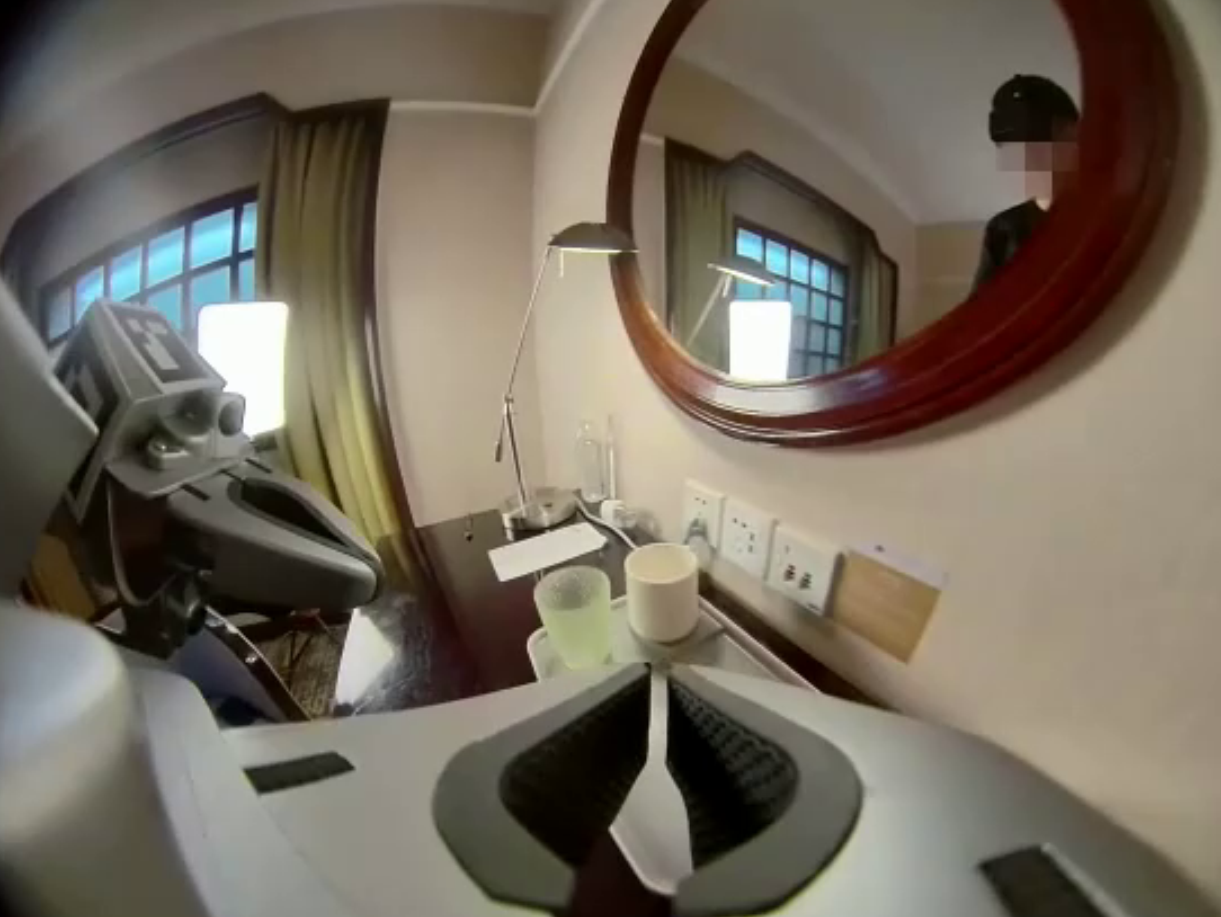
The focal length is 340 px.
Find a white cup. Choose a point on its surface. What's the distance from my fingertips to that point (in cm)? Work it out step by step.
Where the fingertips would meet: pixel (637, 649), depth ≈ 10.7 cm
White cup: pixel (658, 589), depth ≈ 35.2 cm
Ahead = object depth − fingertip depth = 35.2 − 10.7 = 24.5 cm
Right of the fingertips ≈ 0.8 cm
Down from the fingertips ≈ 5.2 cm
Total distance = √(ahead² + right² + down²) = √(24.5² + 0.8² + 5.2²) = 25.1 cm
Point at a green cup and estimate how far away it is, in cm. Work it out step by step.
Pixel: (575, 616)
Edges: (541, 621), (611, 614)
Span in pixels = √((611 − 541)² + (621 − 614)²) = 70 px
Real span ≈ 7.2 cm
Distance from the camera = focal length × real span / span in pixels = 340 × 7.2 / 70 = 35.0 cm
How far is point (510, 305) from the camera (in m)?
1.141
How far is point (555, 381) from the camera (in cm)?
110.4
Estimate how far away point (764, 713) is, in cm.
7.5
